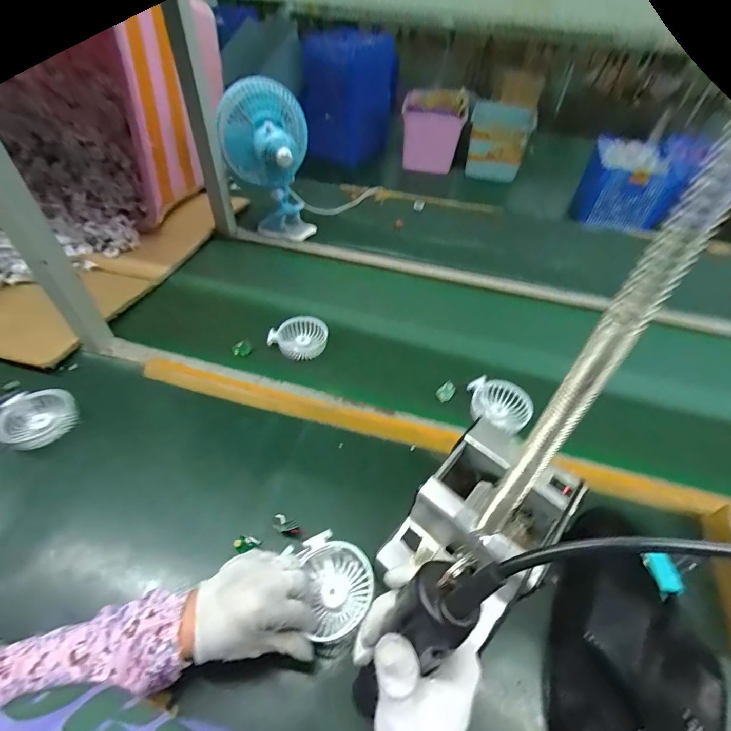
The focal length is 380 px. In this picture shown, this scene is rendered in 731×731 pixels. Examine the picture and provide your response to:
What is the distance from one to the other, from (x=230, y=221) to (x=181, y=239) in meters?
0.197

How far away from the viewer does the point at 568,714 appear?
0.355 meters

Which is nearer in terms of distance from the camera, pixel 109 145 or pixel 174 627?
pixel 174 627

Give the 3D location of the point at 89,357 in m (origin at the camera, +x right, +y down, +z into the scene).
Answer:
(-0.449, -0.014, 0.612)

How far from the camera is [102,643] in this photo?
0.322m

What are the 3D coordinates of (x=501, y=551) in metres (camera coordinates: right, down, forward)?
(0.120, 0.164, 0.333)

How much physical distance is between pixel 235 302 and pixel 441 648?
752 mm

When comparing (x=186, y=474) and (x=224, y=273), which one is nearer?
(x=186, y=474)

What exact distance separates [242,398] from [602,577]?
531 millimetres

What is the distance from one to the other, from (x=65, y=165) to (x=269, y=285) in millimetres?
454

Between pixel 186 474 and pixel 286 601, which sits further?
pixel 186 474

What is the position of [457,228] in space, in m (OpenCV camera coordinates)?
(0.275, -0.411, 1.131)

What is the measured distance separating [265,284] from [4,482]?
0.602m

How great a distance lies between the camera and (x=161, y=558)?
0.484 meters

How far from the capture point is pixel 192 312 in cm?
78.3

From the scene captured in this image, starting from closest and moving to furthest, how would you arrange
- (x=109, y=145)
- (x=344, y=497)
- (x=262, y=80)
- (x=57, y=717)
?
(x=57, y=717)
(x=344, y=497)
(x=109, y=145)
(x=262, y=80)

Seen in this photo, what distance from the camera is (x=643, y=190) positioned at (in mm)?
2156

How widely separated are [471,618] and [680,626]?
0.298 m

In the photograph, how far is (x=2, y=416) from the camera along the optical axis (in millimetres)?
523

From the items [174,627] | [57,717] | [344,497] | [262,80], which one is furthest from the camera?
[262,80]

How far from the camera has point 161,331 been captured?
2.559 ft

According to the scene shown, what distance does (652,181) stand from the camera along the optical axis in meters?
2.107

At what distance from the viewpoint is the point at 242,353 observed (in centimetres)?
66.9
